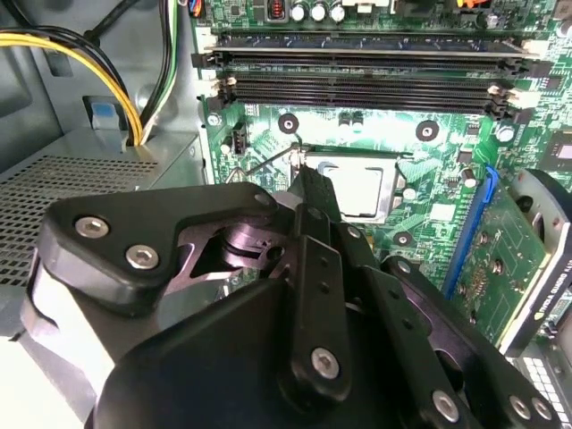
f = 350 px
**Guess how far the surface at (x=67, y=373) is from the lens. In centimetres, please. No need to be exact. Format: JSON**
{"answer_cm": 12}

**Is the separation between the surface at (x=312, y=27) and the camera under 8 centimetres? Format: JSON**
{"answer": false}

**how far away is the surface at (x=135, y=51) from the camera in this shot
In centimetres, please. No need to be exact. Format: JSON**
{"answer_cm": 20}

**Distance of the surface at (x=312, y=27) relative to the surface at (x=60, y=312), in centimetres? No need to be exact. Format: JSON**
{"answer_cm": 16}

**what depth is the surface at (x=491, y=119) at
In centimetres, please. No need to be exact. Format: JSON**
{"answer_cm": 18}

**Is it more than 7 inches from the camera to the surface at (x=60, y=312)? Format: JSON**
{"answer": false}

